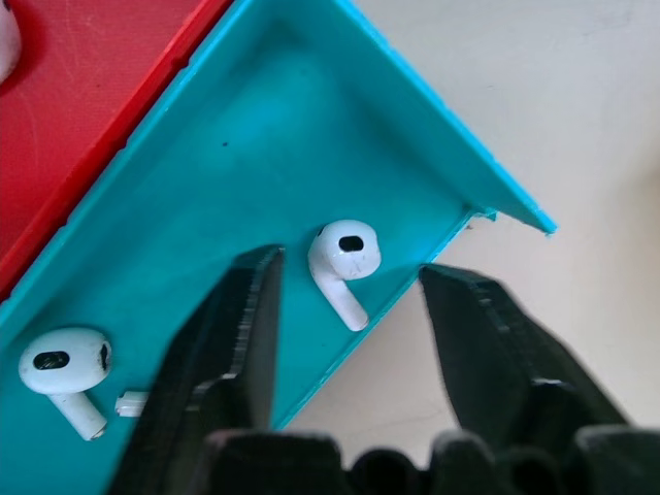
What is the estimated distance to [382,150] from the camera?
11.5cm

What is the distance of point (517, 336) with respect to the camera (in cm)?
7.1

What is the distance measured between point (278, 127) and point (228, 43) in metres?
0.03

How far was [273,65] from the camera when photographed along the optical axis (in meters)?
0.11

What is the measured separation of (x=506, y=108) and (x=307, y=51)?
59 millimetres

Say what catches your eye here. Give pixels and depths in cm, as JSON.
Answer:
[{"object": "earbud", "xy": [342, 255], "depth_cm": 10.6}]

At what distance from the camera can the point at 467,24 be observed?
0.363 ft

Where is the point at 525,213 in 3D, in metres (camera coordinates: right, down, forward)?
(0.042, -0.007, 0.085)

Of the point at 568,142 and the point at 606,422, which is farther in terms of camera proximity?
the point at 568,142

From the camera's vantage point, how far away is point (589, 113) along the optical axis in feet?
0.40

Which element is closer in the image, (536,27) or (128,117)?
(128,117)

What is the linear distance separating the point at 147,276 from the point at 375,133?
0.08 meters

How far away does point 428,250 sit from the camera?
0.12 metres

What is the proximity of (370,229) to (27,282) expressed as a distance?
7.9 centimetres

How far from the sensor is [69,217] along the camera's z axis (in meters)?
0.08

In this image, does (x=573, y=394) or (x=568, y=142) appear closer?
(x=573, y=394)

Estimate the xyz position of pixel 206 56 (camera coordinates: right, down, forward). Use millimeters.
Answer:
(-22, -37, 78)

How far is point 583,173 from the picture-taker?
0.408 ft
